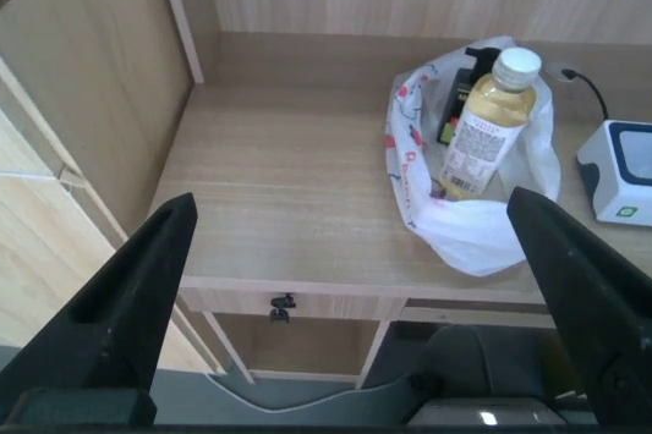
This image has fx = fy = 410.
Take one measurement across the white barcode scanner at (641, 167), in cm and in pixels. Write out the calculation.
Physical size ~ 12.2 cm
Edge pixels: (636, 225), (645, 122)
Apparent size = sqrt((645 - 636)**2 + (225 - 122)**2) = 103 px
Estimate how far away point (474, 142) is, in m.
0.430
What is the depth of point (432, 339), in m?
1.088
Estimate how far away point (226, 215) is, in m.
0.478
